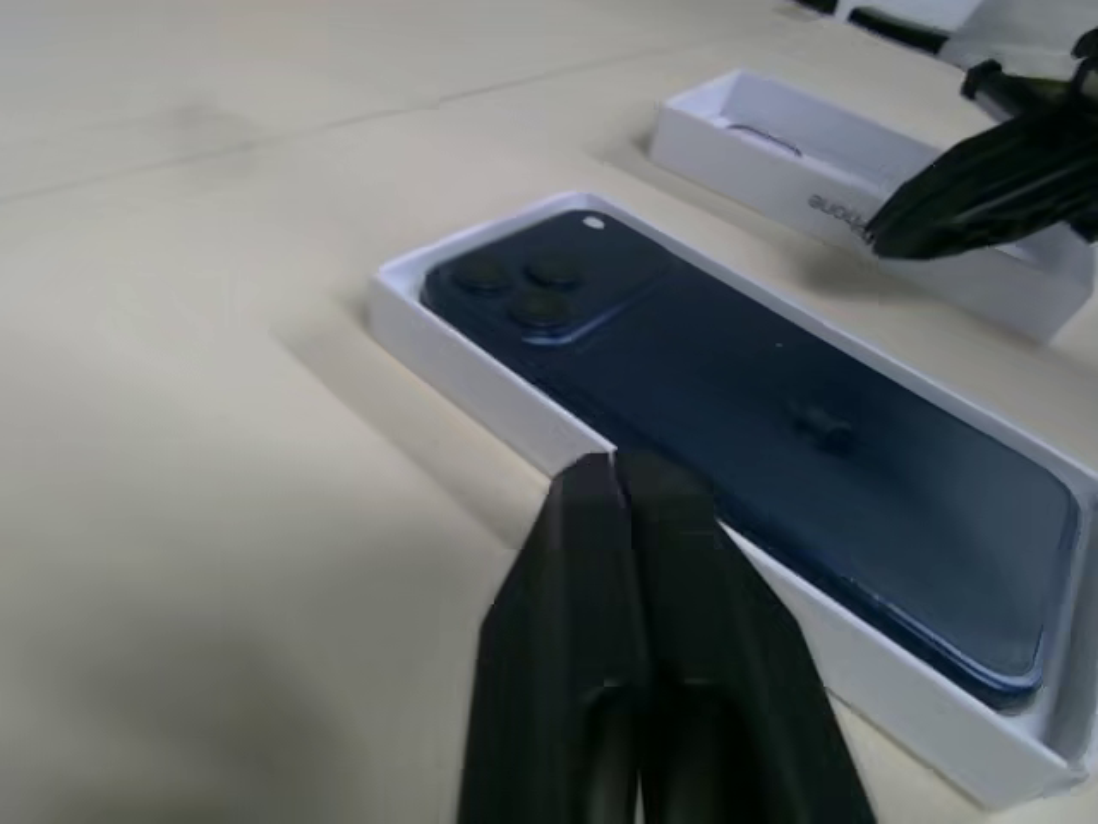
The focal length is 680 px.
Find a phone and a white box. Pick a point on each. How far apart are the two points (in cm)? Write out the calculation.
Phone: pixel (783, 419), depth ≈ 15.8 cm
White box: pixel (810, 163), depth ≈ 26.1 cm
Gap across the image ≈ 11.0 cm
Depth gap = 26.1 − 15.8 = 10.3 cm
Straight-line distance = √(gap across the image² + depth gap²) = √(11.0² + 10.3²) = 15.1 cm
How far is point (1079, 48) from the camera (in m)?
0.211
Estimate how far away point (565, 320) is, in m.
0.165
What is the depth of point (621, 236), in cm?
20.1
